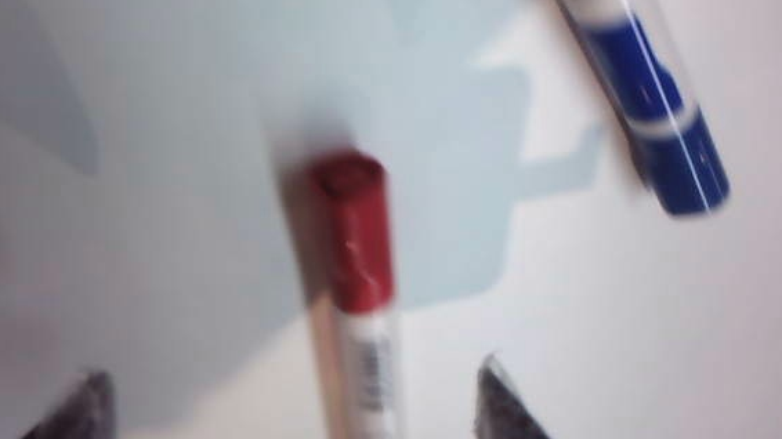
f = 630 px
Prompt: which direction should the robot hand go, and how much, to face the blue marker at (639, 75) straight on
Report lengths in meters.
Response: right by 0.066 metres / up by 0.023 metres

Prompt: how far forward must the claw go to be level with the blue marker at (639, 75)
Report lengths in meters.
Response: 0.055 metres

